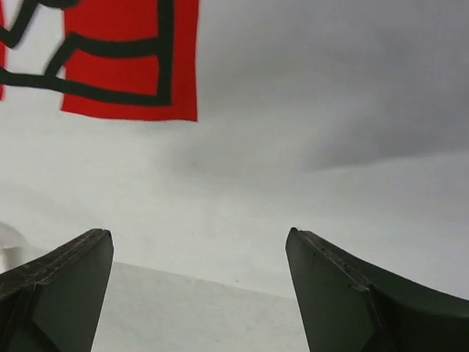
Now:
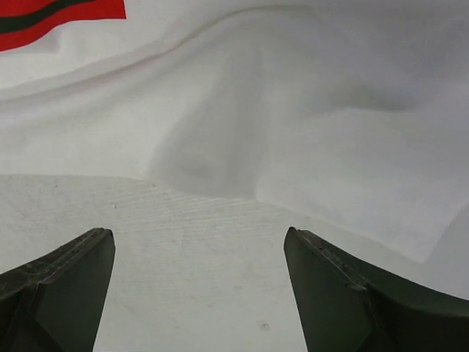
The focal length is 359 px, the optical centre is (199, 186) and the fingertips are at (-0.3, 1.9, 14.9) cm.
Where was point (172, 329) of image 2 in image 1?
out of view
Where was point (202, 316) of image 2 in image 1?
[208, 349]
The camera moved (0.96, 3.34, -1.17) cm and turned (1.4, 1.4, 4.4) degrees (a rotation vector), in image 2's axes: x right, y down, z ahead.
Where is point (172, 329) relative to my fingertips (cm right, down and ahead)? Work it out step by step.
In image 1: out of view, so can't triangulate
Estimated depth ≈ 35.6 cm
Right of the camera ≈ -2.8 cm
Down from the camera ≈ 14.3 cm
Offset = (right, down, depth) - fingertips = (-2.8, 14.3, 35.6) - (-0.3, 1.9, 14.9) = (-2.5, 12.4, 20.7) cm
Between the fingers? no
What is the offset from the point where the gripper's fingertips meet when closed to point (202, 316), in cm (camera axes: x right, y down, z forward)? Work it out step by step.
In image 1: (208, 349)
Lens distortion: small
Without the rotation = (208, 349) rotated by (-1.4, -1.4, -4.4) degrees = (212, 359)
Parallax in y = 359 - 316 = 43 px
Pixels from centre = 359 - 186 = 173 px
Depth = (focal length * move down - pixels from centre * move ahead) / parallax = (359 * 3.34 - 173 * (-1.17)) / 43 = (1199.06 - (-202.41)) / 43 = 1401.47 / 43 = 32.6 cm
Right of the camera = (x - centre x) * depth / focal length = (202 - 199) * 32.6 / 359 = 0.3 cm
Down from the camera = (y - centre y) * depth / focal length = (316 - 186) * 32.6 / 359 = 11.8 cm
Offset = (right, down, depth) - fingertips = (0.3, 11.8, 32.6) - (-0.3, 1.9, 14.9) = (0.6, 9.9, 17.7) cm
Between the fingers? no
